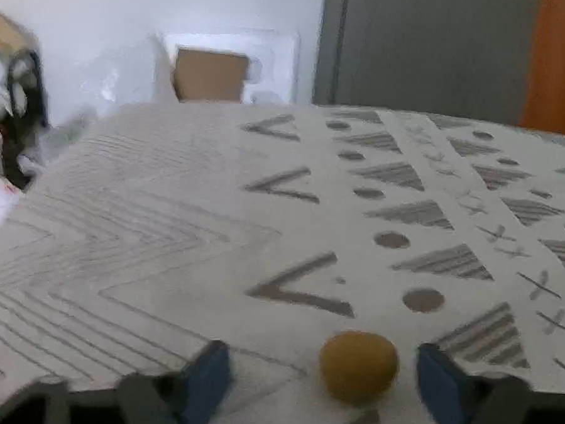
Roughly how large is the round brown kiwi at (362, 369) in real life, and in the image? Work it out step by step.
Physical span: about 2.8 cm
Edge pixels: (319, 369), (398, 369)
Span in pixels = 398 - 319 = 79 px
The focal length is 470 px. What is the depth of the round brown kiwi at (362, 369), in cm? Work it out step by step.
Depth = focal length * physical span / span in pixels = 470 * 2.8 / 79 = 16.7 cm
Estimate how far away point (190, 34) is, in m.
1.406
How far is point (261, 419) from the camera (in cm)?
14.9
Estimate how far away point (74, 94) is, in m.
1.454
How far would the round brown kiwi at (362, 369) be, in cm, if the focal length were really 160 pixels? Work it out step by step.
Depth = focal length * physical span / span in pixels = 160 * 2.8 / 79 = 5.7 cm
